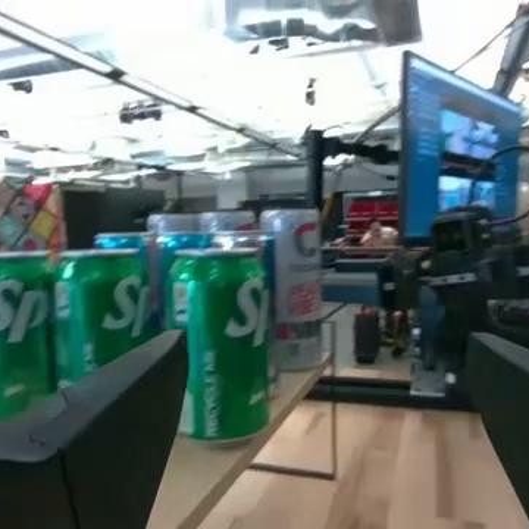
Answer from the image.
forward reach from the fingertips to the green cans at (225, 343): 157 millimetres
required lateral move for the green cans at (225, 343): Left
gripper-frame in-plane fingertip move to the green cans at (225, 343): 46 millimetres to the left, 84 millimetres down
